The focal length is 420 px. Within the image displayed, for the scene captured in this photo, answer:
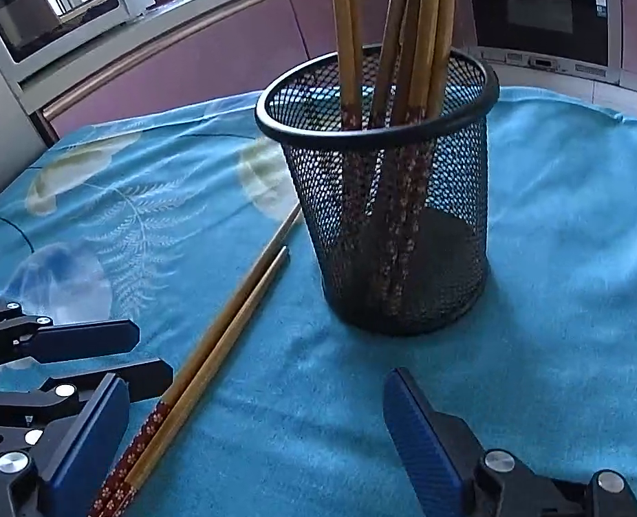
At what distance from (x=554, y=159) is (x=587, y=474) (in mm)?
192

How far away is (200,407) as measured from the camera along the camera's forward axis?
0.175 meters

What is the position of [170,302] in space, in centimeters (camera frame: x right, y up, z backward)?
(-8.3, -2.5, -22.8)

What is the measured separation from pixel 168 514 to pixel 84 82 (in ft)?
2.510

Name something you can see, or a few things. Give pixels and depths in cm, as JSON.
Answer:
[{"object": "cup", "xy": [388, 209], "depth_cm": 13.6}]

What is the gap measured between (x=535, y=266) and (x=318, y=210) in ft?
0.373

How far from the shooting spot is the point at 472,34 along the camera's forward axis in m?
2.012

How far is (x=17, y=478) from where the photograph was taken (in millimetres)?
58

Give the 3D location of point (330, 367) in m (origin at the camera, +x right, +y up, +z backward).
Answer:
(0.006, -0.046, -0.177)

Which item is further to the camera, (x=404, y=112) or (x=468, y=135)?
(x=404, y=112)

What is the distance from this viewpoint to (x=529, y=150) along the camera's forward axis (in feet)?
0.816

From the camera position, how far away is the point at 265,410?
6.59 inches

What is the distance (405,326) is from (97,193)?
313mm

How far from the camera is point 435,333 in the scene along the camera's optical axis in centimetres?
17.7

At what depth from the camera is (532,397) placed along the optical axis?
0.144m

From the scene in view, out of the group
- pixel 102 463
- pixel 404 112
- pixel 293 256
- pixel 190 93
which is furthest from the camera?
pixel 190 93

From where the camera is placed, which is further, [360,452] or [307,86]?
[307,86]

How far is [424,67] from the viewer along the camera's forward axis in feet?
0.495
